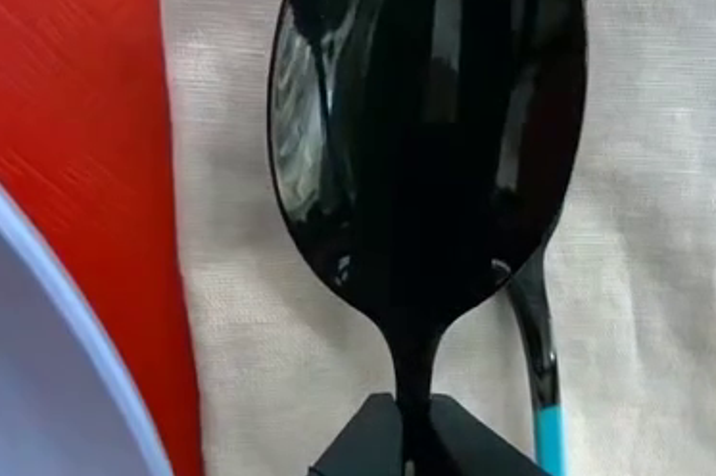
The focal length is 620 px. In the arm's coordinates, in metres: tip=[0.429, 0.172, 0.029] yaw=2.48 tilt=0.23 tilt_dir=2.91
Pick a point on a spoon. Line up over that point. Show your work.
Spoon: at (427, 83)
Spot straight below the gripper: (400, 403)
Offset right in the picture ~ -0.002 m
Offset up in the picture ~ 0.056 m
Picture right, in the arm's axes = (cos(yaw), sin(yaw)) = (cos(2.48), sin(2.48)) = (-0.789, 0.614)
Picture up, in the arm's axes = (-sin(yaw), cos(yaw)) = (-0.614, -0.789)
Move = offset right * picture right + offset up * picture up = -0.002 * (-0.789, 0.614) + 0.056 * (-0.614, -0.789) = (-0.033, -0.045) m
Target = tip + move = (0.429, 0.172) + (-0.033, -0.045) = (0.396, 0.127) m
Distance to move = sqrt((-0.033)**2 + (-0.045)**2) = 0.056 m
Lined up to begin with (within 0.02 m)? 0.056 >= 0.02, so no
